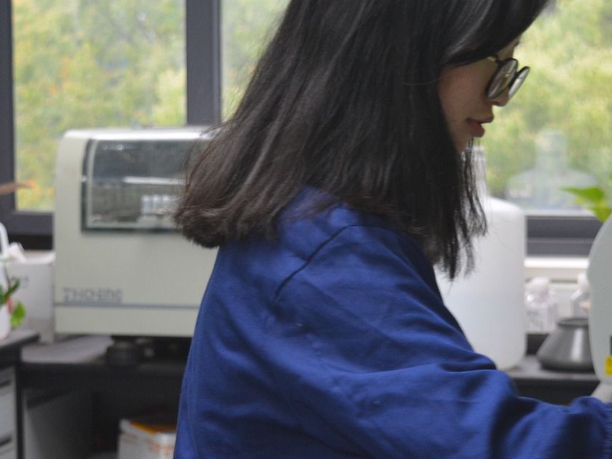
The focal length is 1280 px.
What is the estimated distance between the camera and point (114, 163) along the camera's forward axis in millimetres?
3209

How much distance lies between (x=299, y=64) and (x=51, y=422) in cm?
262

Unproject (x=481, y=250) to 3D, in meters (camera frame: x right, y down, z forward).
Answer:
(0.41, 0.05, 2.94)

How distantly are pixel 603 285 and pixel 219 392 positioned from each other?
3.61 ft

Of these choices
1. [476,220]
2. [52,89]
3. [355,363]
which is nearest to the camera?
[355,363]

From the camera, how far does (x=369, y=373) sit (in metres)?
0.91

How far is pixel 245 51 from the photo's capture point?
3.98m

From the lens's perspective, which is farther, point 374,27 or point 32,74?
point 32,74

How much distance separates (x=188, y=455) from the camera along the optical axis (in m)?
1.11

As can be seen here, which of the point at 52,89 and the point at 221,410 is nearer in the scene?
the point at 221,410

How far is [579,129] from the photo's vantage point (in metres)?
3.69

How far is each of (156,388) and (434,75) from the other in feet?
7.58

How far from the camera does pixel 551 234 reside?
147 inches

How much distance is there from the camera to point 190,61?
403 centimetres

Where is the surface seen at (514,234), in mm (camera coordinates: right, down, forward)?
(495, 11, 3029)

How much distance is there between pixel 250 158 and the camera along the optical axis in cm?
109

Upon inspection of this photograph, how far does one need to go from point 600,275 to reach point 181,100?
89.7 inches

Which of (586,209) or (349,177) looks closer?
(349,177)

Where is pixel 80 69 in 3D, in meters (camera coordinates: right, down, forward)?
(-0.71, -0.50, 4.13)

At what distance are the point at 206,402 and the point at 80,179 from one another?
2.18m

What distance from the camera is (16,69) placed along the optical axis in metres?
4.16

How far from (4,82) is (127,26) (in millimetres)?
434

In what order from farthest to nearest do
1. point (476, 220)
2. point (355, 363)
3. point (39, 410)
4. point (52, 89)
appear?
point (52, 89)
point (39, 410)
point (476, 220)
point (355, 363)
